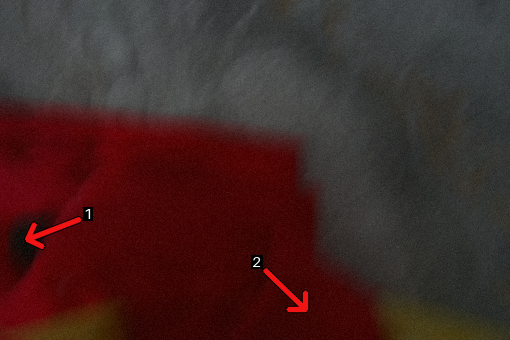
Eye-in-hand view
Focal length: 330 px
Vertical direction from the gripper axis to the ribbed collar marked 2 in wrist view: up
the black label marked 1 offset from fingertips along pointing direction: 1.8cm
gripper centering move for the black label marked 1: left 6.7cm, up 1.4cm
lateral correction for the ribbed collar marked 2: right 1.4cm
